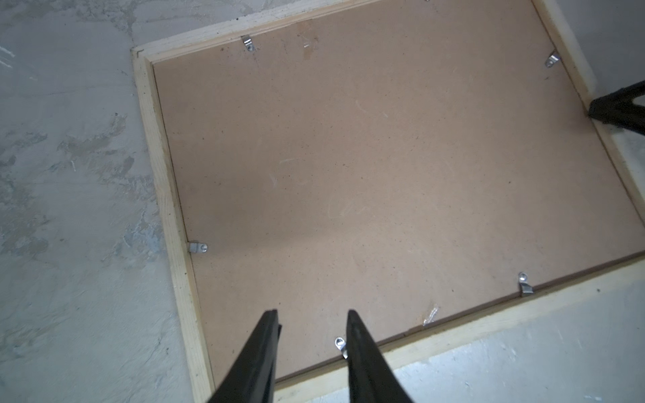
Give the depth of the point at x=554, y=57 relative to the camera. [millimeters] Estimated at 248 millimeters.
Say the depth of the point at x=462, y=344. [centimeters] About 20.2 centimeters.
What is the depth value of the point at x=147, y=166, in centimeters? It's roughly 23.0 centimeters from the lens.
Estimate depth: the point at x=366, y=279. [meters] It's 0.214 meters away.
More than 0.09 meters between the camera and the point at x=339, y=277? Yes.
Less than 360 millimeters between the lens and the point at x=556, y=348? Yes.
